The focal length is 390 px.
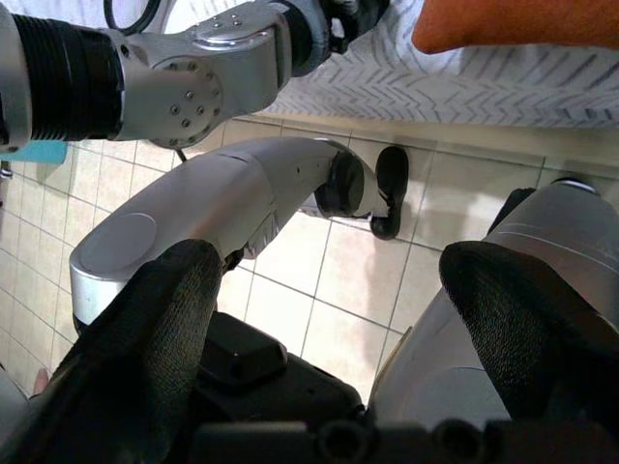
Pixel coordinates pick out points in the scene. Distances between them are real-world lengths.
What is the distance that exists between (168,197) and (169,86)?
85mm

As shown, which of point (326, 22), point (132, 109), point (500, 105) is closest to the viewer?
point (132, 109)

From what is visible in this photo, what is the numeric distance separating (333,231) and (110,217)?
2.002 feet

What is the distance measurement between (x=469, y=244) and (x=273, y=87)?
0.658ft

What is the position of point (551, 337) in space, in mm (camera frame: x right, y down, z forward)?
(41, 18, 65)

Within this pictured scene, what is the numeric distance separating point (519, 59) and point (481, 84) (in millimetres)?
62

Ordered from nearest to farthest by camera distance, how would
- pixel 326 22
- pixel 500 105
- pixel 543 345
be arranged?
pixel 543 345, pixel 326 22, pixel 500 105

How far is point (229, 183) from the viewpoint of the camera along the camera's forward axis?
289mm

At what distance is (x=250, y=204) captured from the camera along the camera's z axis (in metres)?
0.300

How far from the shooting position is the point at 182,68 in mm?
208

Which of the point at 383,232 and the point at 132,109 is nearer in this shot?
the point at 132,109

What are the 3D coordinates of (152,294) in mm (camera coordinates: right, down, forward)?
(-29, 12, 73)

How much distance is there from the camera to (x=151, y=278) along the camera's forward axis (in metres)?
0.078

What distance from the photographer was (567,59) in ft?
0.896

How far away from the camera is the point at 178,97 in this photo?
214 millimetres

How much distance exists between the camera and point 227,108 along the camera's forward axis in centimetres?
24.7

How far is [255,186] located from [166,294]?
0.239m

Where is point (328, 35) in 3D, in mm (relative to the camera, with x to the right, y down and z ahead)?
(13, -142, 287)

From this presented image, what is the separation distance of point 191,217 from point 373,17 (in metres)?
0.210

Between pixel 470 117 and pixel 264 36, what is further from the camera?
pixel 470 117

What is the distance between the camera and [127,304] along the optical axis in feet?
0.229

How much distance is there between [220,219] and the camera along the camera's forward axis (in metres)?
0.269

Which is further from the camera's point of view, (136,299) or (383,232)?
(383,232)
